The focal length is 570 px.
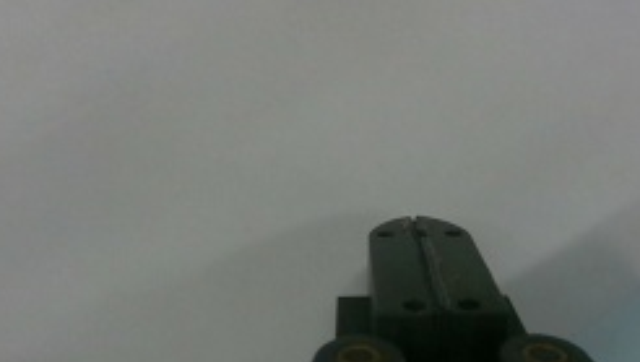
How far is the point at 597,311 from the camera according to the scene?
0.114 m

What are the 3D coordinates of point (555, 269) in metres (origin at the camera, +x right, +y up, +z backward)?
(0.051, -0.019, -0.116)

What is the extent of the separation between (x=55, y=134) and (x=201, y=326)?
0.052 metres

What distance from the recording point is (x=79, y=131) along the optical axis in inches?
5.02

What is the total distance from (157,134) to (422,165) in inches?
2.27

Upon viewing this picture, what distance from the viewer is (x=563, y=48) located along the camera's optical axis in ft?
0.417

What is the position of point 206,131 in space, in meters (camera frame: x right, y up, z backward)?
(-0.024, 0.010, -0.126)

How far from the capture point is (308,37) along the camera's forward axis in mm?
130

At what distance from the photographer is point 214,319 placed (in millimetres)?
117

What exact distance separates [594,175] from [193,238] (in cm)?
8.8

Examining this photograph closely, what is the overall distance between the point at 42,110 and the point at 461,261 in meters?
0.097

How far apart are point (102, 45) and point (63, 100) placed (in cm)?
1.5

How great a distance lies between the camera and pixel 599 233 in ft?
0.386

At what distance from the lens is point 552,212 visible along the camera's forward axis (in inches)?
4.69

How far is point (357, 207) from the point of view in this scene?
12.1 centimetres

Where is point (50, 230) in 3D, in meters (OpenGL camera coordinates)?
(-0.056, -0.011, -0.123)

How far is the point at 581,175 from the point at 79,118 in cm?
11.0

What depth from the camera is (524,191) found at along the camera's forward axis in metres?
0.120
